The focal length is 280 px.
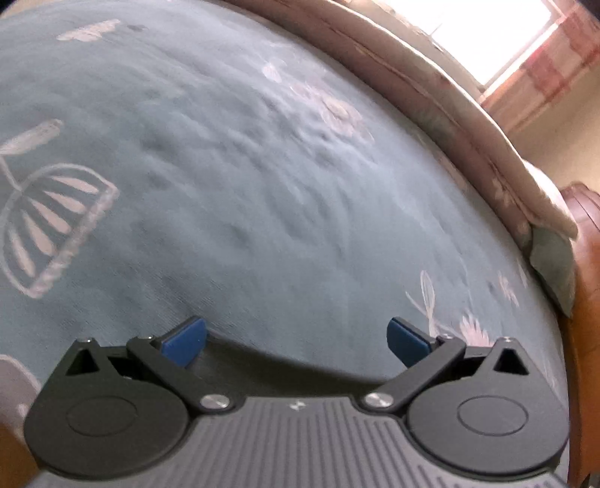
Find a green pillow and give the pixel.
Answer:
[555, 270]

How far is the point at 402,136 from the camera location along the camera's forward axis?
0.590 metres

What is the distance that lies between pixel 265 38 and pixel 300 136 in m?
0.421

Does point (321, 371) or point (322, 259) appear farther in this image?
point (322, 259)

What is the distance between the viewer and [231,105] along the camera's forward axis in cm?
28.7

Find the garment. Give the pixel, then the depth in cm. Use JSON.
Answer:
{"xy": [297, 366], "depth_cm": 16.7}

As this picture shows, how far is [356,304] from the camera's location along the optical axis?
22.9 centimetres

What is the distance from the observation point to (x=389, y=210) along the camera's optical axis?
13.64 inches

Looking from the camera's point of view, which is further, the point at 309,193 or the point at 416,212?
the point at 416,212

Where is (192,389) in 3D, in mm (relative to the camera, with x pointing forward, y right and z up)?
(65, -28, -36)

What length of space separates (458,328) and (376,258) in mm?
156

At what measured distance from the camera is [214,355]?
0.147m

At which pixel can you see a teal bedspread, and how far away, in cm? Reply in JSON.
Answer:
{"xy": [225, 188], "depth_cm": 22.1}

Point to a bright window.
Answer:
(488, 30)

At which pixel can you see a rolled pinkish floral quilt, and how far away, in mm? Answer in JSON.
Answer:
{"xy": [431, 97], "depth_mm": 729}

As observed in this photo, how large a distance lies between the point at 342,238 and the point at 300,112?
0.709 feet

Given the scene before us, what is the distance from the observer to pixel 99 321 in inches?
4.97

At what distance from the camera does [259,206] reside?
23.1 cm

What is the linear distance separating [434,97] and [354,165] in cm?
64.4

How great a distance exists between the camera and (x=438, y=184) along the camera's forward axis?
548 mm

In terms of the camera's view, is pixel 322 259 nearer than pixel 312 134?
Yes

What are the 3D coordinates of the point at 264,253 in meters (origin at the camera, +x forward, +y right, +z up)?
(0.208, -0.024, 0.000)
